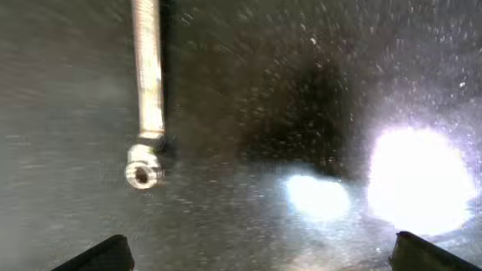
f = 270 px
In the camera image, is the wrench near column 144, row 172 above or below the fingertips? above
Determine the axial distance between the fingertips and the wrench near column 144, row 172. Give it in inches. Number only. 3.0
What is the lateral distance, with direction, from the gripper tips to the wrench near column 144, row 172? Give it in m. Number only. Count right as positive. -0.074
